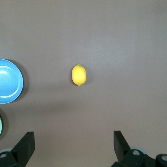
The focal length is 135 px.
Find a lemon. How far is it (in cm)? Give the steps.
Pixel: (79, 74)
Opposite edges: (79, 64), (79, 85)
Span in the image = 85 - 64 = 21 px
True span: about 9.1 cm
Depth = focal length * true span / span in the image = 135 * 9.1 / 21 = 58.5 cm
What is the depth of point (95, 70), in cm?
61.2
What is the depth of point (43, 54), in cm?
60.1
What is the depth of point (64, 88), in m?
0.620
